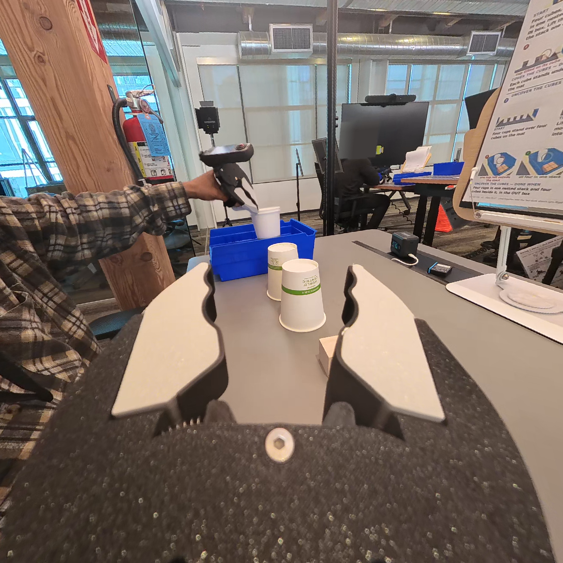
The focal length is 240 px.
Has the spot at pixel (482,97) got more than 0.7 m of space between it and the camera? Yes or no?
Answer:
Yes
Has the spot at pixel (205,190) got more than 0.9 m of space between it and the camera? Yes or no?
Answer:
No
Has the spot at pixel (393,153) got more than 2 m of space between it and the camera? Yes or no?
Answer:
Yes
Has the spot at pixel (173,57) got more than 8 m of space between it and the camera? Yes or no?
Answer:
No
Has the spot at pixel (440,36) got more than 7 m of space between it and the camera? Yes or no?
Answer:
No
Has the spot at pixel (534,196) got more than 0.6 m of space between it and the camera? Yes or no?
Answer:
No
